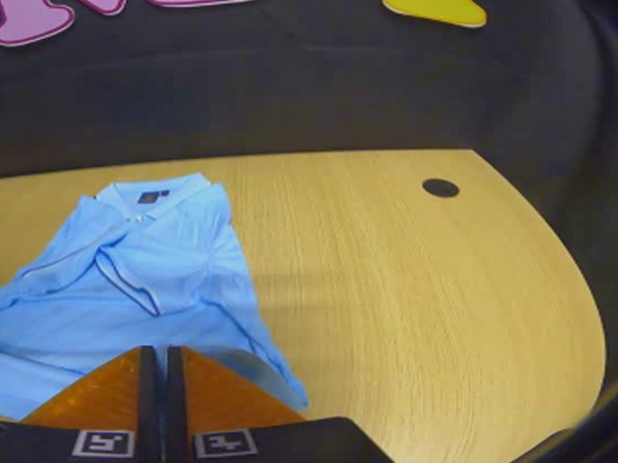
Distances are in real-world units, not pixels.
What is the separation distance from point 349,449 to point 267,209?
0.411 m

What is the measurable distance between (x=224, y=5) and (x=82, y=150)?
0.396 meters

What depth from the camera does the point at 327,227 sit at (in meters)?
0.437

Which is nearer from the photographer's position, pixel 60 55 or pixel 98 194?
pixel 60 55

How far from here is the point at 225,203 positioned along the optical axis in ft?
1.499

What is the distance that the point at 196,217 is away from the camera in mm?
427

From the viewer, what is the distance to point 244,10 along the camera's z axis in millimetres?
328

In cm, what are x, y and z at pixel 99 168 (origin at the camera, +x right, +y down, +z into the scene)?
(-38.2, -13.9, 53.1)

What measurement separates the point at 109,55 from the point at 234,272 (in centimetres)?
36.3

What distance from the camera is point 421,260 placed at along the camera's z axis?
39.7cm

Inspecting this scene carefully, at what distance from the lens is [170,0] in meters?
0.288

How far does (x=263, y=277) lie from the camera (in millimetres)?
365

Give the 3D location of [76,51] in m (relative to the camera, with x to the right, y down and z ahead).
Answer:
(-0.276, -0.286, 0.308)

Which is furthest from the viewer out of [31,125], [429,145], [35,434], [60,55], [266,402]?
[429,145]

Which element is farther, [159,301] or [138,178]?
[138,178]

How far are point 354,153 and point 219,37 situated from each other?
329mm

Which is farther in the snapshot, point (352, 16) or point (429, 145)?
point (429, 145)

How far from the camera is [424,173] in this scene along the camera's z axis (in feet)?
1.844

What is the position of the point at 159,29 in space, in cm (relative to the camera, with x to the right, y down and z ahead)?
(-15.3, -29.5, 32.3)

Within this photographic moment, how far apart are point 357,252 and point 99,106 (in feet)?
1.451

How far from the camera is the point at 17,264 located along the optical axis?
0.324m

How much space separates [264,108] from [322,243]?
0.829 ft

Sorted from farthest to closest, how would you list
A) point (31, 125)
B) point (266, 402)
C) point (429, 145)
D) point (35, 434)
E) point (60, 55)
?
1. point (429, 145)
2. point (31, 125)
3. point (60, 55)
4. point (266, 402)
5. point (35, 434)
